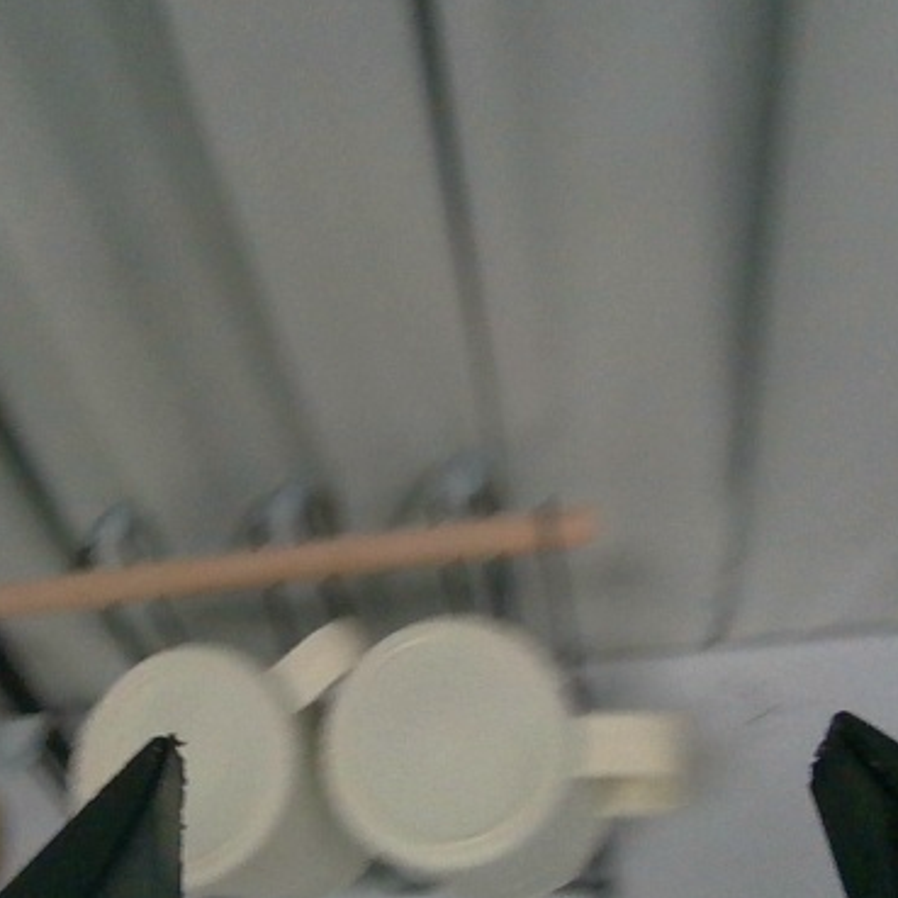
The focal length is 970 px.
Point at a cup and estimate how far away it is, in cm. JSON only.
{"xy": [466, 772], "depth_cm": 28.5}
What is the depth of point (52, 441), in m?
0.388
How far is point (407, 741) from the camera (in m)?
0.291
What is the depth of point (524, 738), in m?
0.288
